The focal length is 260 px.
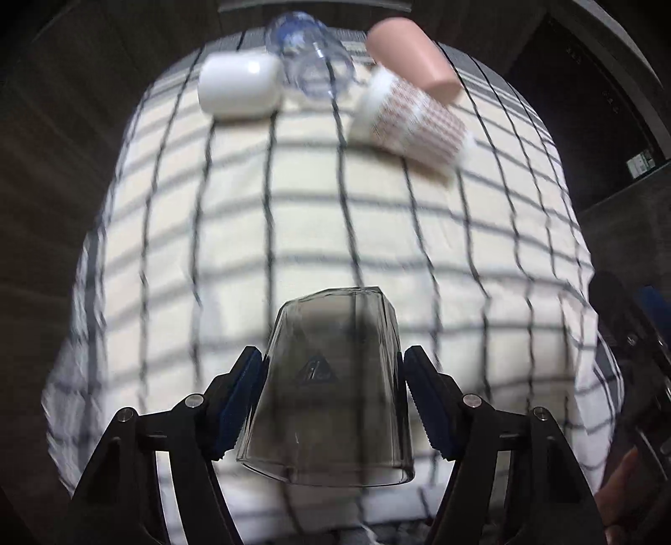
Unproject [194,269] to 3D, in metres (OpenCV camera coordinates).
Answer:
(-0.105, -0.011, 0.176)

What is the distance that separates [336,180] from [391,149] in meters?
0.054

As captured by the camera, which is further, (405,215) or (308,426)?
(405,215)

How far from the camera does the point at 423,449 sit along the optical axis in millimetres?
164

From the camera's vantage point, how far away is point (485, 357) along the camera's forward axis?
179 mm

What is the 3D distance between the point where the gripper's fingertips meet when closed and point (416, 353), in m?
0.048

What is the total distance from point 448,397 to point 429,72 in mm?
262

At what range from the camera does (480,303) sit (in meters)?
0.186

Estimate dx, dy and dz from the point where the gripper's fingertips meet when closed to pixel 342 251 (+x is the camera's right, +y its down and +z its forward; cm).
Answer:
(0.7, -5.9, 5.6)

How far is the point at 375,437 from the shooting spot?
0.079 metres

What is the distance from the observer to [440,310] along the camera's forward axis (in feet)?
0.599

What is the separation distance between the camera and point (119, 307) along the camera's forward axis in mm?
165

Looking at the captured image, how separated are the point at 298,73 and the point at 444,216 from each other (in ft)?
0.614

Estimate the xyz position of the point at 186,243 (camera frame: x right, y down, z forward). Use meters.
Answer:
(-0.116, -0.032, 0.179)

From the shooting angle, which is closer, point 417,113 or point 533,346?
point 417,113

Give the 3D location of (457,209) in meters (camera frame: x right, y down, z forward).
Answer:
(0.110, -0.065, 0.201)

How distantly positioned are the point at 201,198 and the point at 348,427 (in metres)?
0.197

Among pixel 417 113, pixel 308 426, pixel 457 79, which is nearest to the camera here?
pixel 308 426

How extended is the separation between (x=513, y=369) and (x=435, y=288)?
10.9cm

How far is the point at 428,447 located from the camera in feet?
0.539

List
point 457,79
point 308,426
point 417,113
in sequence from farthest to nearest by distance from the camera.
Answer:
point 457,79
point 417,113
point 308,426

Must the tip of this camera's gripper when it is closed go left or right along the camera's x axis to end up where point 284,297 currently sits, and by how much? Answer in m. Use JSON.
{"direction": "left", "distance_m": 0.033}

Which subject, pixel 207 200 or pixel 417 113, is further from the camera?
pixel 207 200

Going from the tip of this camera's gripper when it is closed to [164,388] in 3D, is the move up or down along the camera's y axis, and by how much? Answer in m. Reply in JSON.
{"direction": "down", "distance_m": 0.047}

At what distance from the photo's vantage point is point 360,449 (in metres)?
0.077

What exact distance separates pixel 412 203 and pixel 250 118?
173mm

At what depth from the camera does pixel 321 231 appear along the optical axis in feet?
0.617
